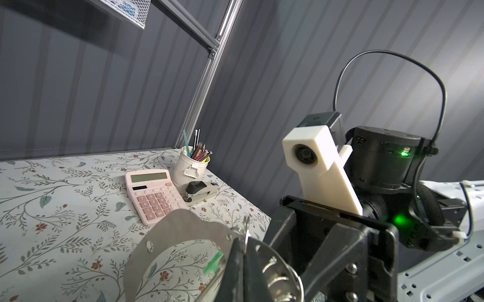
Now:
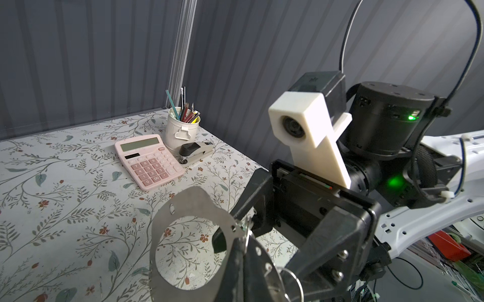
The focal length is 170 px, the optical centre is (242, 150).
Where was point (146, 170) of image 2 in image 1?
[151, 203]
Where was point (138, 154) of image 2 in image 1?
[146, 186]
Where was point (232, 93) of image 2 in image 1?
[240, 139]
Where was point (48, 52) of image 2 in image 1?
[89, 89]
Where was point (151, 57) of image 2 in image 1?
[172, 103]
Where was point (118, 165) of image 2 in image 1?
[123, 196]
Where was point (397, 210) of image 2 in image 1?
[415, 268]
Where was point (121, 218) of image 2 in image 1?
[117, 253]
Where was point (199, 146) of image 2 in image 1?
[205, 186]
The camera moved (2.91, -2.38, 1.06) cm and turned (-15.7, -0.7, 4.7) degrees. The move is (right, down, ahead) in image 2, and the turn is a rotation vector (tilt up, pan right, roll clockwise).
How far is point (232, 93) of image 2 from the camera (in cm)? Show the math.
Same point in image 1: (240, 139)
Lens distortion: small
Without the rotation = (240, 139) rotated by (15.7, 0.7, -4.7) degrees = (239, 90)
Shift in x = 239 − 232 = 7 px, too small to triangulate
Depth by eye ≈ 68.1 cm
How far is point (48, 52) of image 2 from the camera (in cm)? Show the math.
Same point in image 1: (89, 89)
Lens distortion: small, but non-square pixels can throw off triangulation
Depth by eye ≈ 37.8 cm
